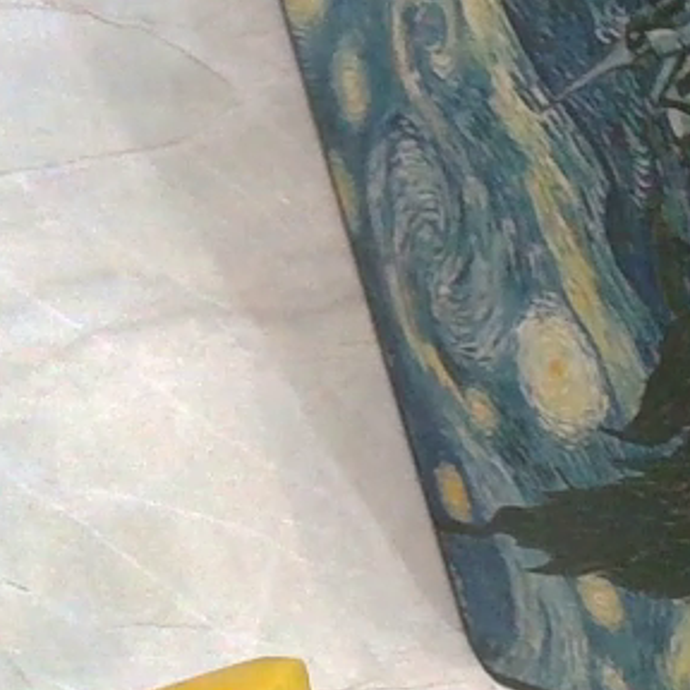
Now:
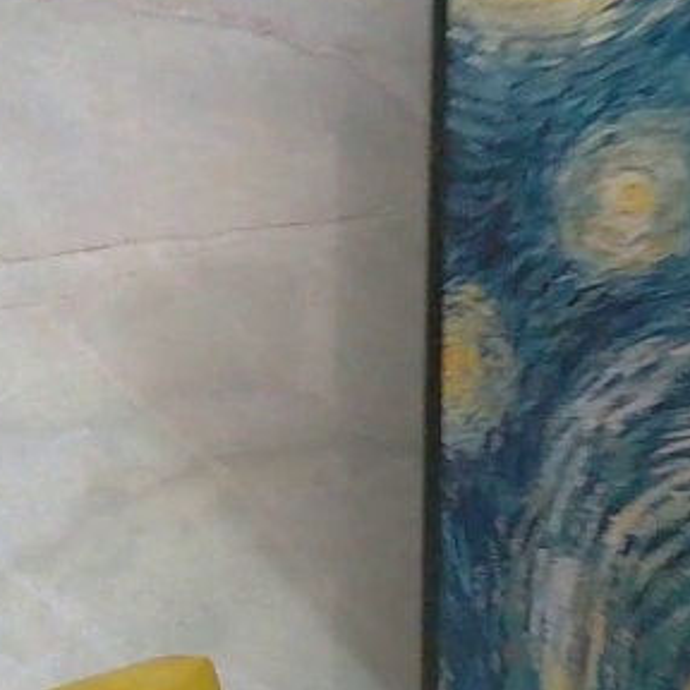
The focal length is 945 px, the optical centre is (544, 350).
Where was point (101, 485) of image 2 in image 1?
[7, 360]
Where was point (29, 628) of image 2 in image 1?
out of view
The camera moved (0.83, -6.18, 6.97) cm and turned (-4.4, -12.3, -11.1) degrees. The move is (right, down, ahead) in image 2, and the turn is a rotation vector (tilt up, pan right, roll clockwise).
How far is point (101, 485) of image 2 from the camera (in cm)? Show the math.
Same point in image 1: (7, 360)
Lens distortion: small
Corrected for the turn = (7, 360) rotated by (4.4, 12.3, 11.1) degrees = (260, 213)
Parallax in y = 213 - 485 = -272 px
Pixels from centre = 213 - 350 = -137 px
Depth = (focal length * move down - pixels from centre * move ahead) / parallax = (945 * (-6.18) - (-137) * 6.97) / (-272) = (-5840.1 - (-954.89)) / (-272) = -4885.21 / (-272) = 18.0 cm
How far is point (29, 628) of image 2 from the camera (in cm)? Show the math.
Same point in image 1: out of view, so can't triangulate
Depth by eye ~ 17.5 cm
